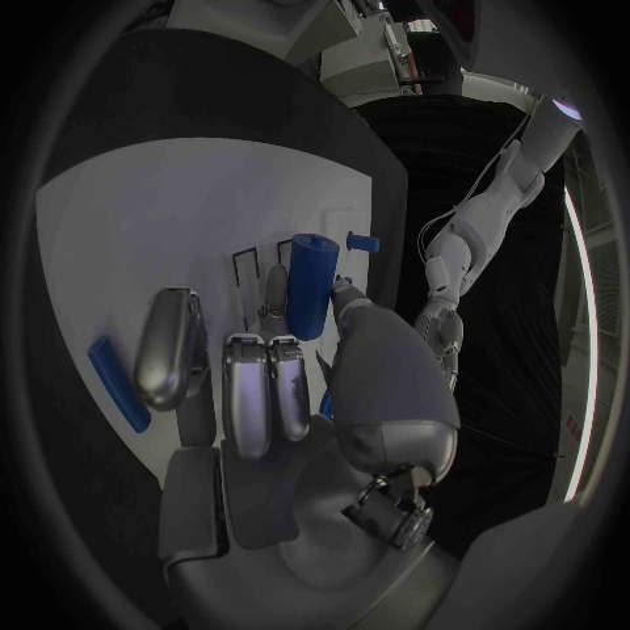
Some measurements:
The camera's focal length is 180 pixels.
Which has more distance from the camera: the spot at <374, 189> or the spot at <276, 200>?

spot at <374, 189>

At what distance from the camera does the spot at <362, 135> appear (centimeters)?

22.7

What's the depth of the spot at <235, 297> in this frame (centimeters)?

12.7

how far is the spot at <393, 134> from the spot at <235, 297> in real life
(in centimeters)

157.2

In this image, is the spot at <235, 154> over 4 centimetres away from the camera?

yes

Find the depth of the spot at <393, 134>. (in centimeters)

100.6

